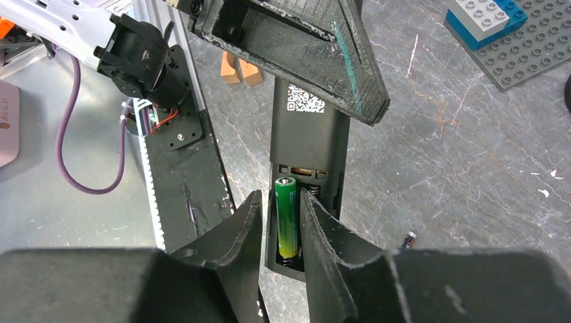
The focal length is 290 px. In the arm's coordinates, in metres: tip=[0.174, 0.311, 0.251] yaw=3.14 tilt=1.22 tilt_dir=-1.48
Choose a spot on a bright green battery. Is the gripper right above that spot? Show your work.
Bright green battery: pixel (286, 215)
Going straight down, the gripper lands at: (281, 195)
Gap right in the image ≈ 0.004 m
Gap up in the image ≈ -0.011 m
Image right, in the arm's axes = (cos(yaw), sin(yaw)) = (cos(3.14), sin(3.14)) = (-1.000, 0.002)
Image up, in the arm's axes = (-sin(yaw), cos(yaw)) = (-0.002, -1.000)
Move = gap right · image right + gap up · image up = 0.004 · (-1.000, 0.002) + (-0.011) · (-0.002, -1.000) = (-0.004, 0.011) m
Goal = tip + move = (0.174, 0.311) + (-0.004, 0.011) = (0.170, 0.322) m
Length of the move = √((-0.004)² + 0.011²) = 0.012 m
Lined up (within 0.02 m)? 0.012 < 0.02, so yes
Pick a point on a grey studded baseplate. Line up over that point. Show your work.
Grey studded baseplate: pixel (532, 46)
Going straight down, the gripper lands at: (281, 195)
Gap right in the image ≈ 0.268 m
Gap up in the image ≈ 0.218 m
Image right, in the arm's axes = (cos(yaw), sin(yaw)) = (cos(3.14), sin(3.14)) = (-1.000, 0.002)
Image up, in the arm's axes = (-sin(yaw), cos(yaw)) = (-0.002, -1.000)
Move = gap right · image right + gap up · image up = 0.268 · (-1.000, 0.002) + 0.218 · (-0.002, -1.000) = (-0.268, -0.217) m
Goal = tip + move = (0.174, 0.311) + (-0.268, -0.217) = (-0.094, 0.094) m
Length of the move = √((-0.268)² + (-0.217)²) = 0.345 m
Lined up to begin with (within 0.02 m)? 0.345 ≥ 0.02, so no
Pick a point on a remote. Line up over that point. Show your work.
Remote: pixel (310, 134)
Going straight down, the gripper lands at: (281, 195)
Gap right in the image ≈ 0.019 m
Gap up in the image ≈ 0.024 m
Image right, in the arm's axes = (cos(yaw), sin(yaw)) = (cos(3.14), sin(3.14)) = (-1.000, 0.002)
Image up, in the arm's axes = (-sin(yaw), cos(yaw)) = (-0.002, -1.000)
Move = gap right · image right + gap up · image up = 0.019 · (-1.000, 0.002) + 0.024 · (-0.002, -1.000) = (-0.019, -0.024) m
Goal = tip + move = (0.174, 0.311) + (-0.019, -0.024) = (0.155, 0.287) m
Length of the move = √((-0.019)² + (-0.024)²) = 0.031 m
Lined up to begin with (within 0.02 m)? 0.031 ≥ 0.02, so no
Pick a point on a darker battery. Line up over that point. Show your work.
Darker battery: pixel (408, 240)
Going straight down, the gripper lands at: (281, 195)
Gap right in the image ≈ 0.092 m
Gap up in the image ≈ -0.012 m
Image right, in the arm's axes = (cos(yaw), sin(yaw)) = (cos(3.14), sin(3.14)) = (-1.000, 0.002)
Image up, in the arm's axes = (-sin(yaw), cos(yaw)) = (-0.002, -1.000)
Move = gap right · image right + gap up · image up = 0.092 · (-1.000, 0.002) + (-0.012) · (-0.002, -1.000) = (-0.092, 0.012) m
Goal = tip + move = (0.174, 0.311) + (-0.092, 0.012) = (0.082, 0.323) m
Length of the move = √((-0.092)² + 0.012²) = 0.093 m
Lined up to begin with (within 0.02 m)? 0.093 ≥ 0.02, so no
